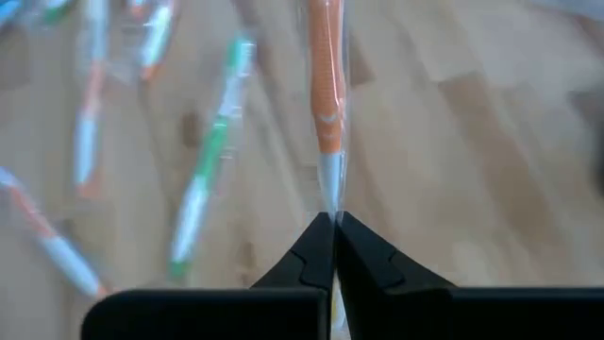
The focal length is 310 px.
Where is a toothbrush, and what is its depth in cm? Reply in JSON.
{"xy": [193, 204], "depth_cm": 21.8}
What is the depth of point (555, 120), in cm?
23.3
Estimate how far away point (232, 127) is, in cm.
23.9
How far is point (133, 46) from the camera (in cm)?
26.1
